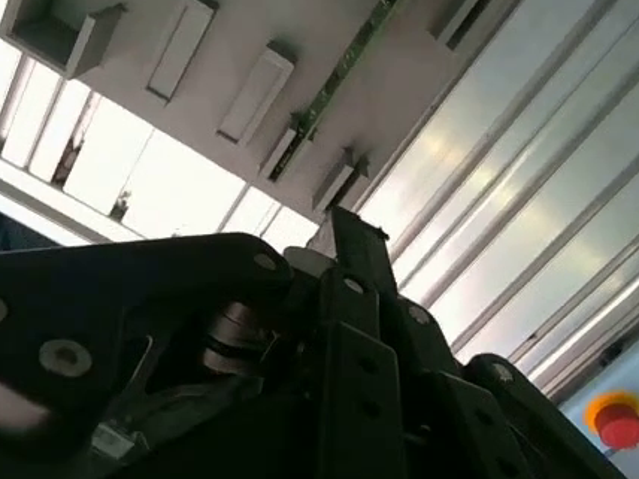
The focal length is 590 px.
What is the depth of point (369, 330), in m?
0.11
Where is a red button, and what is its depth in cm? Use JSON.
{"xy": [620, 427], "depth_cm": 37.1}
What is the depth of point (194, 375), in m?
0.11
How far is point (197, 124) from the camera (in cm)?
32.8
